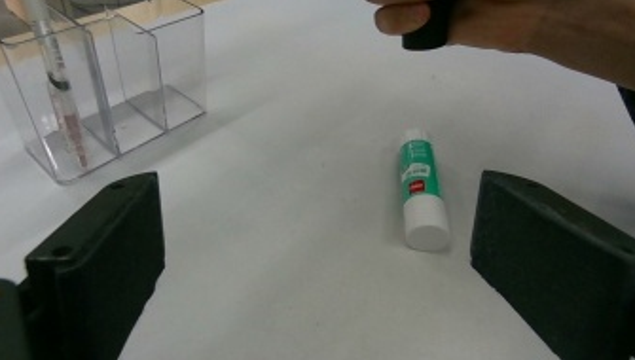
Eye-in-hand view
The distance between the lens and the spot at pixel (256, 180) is 28.9 cm.
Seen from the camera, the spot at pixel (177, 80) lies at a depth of 29.0 cm.
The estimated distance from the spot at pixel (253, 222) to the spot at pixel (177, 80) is 12.0 cm.
